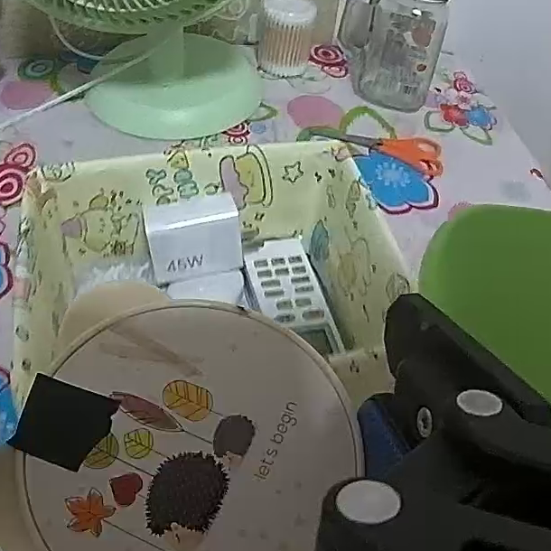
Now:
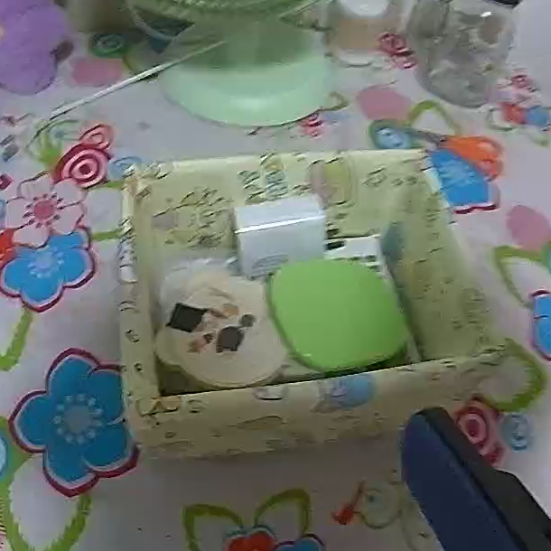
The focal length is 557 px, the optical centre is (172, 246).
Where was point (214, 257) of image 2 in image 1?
[128, 265]
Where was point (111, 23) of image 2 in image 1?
[42, 48]
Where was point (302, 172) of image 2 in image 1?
[211, 169]
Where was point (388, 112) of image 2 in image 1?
[320, 119]
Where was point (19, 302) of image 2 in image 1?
out of view
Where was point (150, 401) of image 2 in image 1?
hidden
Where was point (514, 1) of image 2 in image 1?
out of view
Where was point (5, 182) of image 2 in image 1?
out of view
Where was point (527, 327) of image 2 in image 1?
hidden
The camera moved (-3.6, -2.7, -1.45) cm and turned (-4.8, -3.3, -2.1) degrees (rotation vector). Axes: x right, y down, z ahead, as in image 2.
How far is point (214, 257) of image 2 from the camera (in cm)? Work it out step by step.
Match in image 1: (128, 265)
Lens distortion: small
Without the rotation = (128, 265) rotated by (4.8, 3.3, 2.1) degrees = (160, 217)
Shift in x = 160 - 214 = -54 px
Pixels from centre = 160 - 172 = -12 px
Depth = (focal length * move right - pixels from centre * move ahead) / shift = (557 * (-3.6) - (-12) * (-1.45)) / (-54) = (-2005.2 - 17.4) / (-54) = -2022.6 / (-54) = 37.5 cm
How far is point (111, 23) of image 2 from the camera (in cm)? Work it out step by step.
Match in image 1: (42, 48)
Lens distortion: too large to triangulate
Estimated depth: about 59.6 cm
